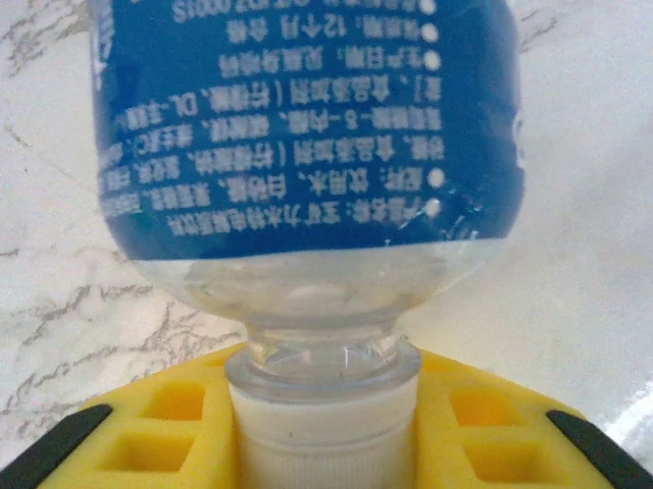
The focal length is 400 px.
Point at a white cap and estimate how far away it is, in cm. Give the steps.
Position in the image: (352, 443)
Edges: (239, 440), (413, 432)
Size in pixels = sqrt((413 - 239)^2 + (440 - 432)^2) = 174 px
Physical size: about 2.7 cm
Depth = focal length * physical size / size in pixels = 400 * 2.7 / 174 = 6.2 cm
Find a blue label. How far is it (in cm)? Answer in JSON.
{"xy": [266, 126], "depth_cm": 5.2}
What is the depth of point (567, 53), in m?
0.098
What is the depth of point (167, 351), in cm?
10.3
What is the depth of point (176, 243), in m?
0.059
